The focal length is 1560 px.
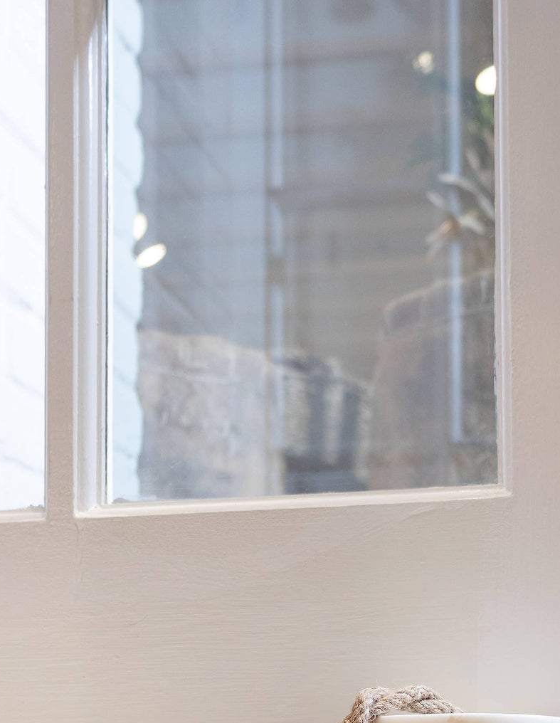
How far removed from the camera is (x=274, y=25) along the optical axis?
1253mm

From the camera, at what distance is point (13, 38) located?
1181 millimetres

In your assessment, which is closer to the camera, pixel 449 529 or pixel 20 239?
pixel 449 529

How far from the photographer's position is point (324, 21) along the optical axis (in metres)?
1.28

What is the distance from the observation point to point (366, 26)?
4.20 ft

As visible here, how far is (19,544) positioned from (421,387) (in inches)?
12.2

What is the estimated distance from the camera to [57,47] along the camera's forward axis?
1.12 metres

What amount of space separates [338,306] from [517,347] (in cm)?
23

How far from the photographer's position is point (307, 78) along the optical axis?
1.25 meters

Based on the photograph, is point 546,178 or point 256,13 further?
point 256,13

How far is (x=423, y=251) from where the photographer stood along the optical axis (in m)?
1.20

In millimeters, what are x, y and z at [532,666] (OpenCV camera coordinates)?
(157, 189, 954)

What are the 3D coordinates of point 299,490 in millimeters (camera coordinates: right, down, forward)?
(13, 91, 1092)

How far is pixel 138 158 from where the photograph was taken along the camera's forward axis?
3.85ft

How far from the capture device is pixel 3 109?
118 centimetres

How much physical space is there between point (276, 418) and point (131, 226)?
0.58 ft

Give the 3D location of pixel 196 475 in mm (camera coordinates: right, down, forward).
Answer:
(-59, 82, 1112)

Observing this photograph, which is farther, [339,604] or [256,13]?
[256,13]

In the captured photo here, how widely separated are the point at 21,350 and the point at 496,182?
365 millimetres

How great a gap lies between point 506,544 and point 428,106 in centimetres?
42

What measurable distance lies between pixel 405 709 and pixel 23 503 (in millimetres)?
348
